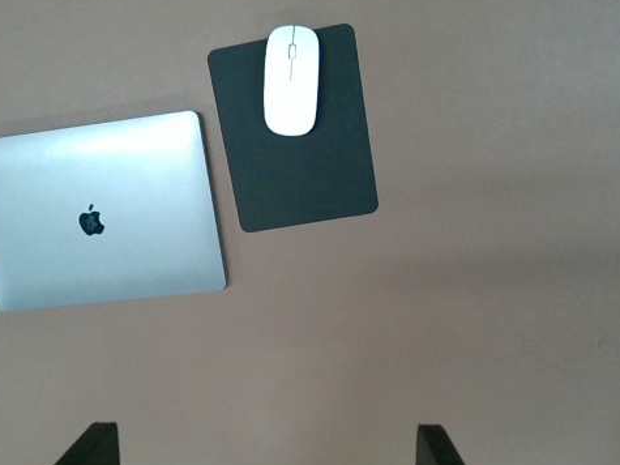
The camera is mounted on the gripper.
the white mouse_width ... 2.2in
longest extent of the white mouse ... 4.5in
